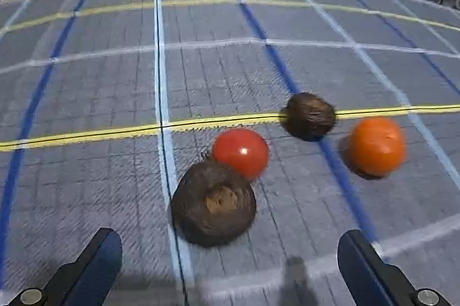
Quick check: width of the dark brown wrinkled fruit located at column 215, row 200, in centimeters? A rough figure will do.
=> 4 cm
Distance of the small red tomato-like fruit located at column 237, row 147 from the lens, in centimeters? A rough figure will do.
=> Its depth is about 17 cm.
Please report the distance between the lens and the dark brown wrinkled fruit located at column 215, row 200. Answer in centimeters. A rough figure will do.
=> I'd say 14 cm.
